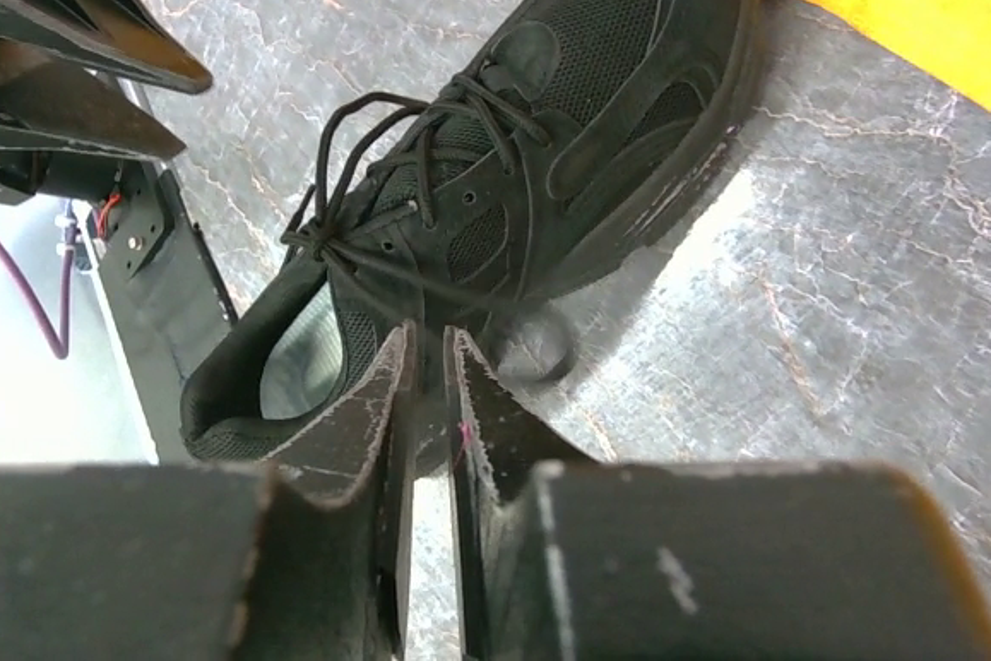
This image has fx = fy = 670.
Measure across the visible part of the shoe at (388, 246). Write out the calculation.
True span ≈ 25.1 cm
Opposite edges: (186, 380), (757, 4)
Span in the image = √((757 - 186)² + (380 - 4)²) = 684 px
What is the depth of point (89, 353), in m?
0.546
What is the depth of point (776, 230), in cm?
24.3
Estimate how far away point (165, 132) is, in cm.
26.3
